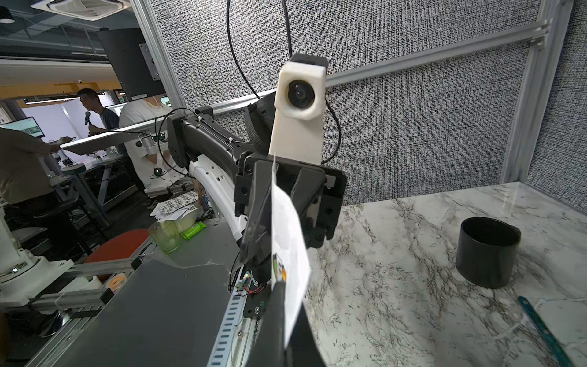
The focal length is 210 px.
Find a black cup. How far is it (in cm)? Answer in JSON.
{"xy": [474, 250], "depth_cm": 38.8}
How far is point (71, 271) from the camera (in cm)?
72.8
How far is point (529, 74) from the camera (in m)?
0.575
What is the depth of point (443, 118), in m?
0.661
